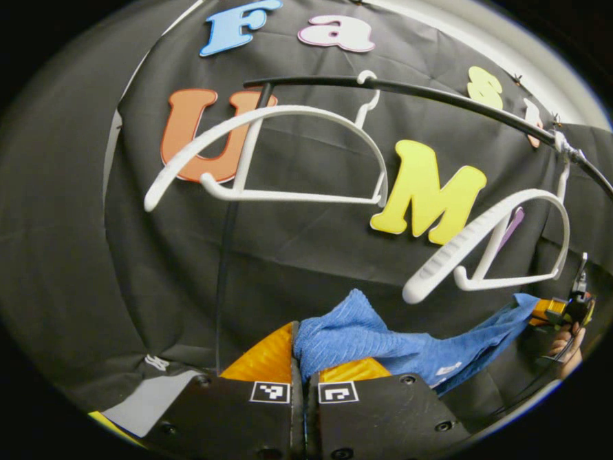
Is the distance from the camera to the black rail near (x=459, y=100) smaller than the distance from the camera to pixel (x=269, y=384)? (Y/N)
N
